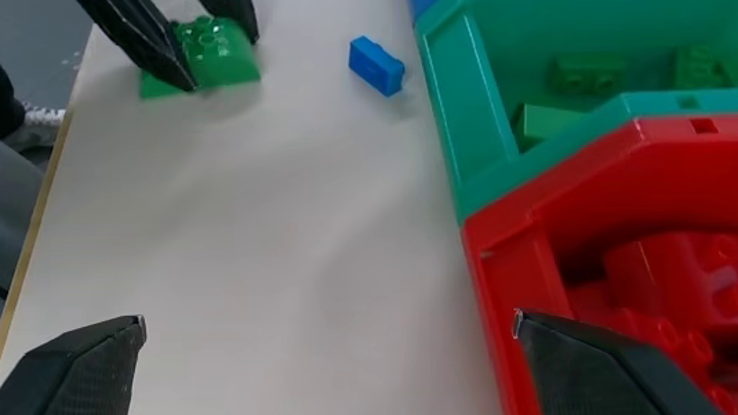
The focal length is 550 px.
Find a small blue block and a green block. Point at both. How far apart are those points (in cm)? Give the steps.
Small blue block: at (371, 61), depth ≈ 27.2 cm
Green block: at (595, 73), depth ≈ 26.1 cm
Offset across the image ≈ 10.7 cm
Depth offset = 27.2 - 26.1 = 1.1 cm
Straight-line distance = sqrt(offset across the image^2 + depth offset^2) = sqrt(10.7^2 + 1.1^2) = 10.8 cm
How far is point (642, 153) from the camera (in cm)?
15.6
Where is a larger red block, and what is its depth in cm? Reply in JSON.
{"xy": [632, 239], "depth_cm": 18.8}
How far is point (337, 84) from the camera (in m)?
0.283
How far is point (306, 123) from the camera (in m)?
0.269
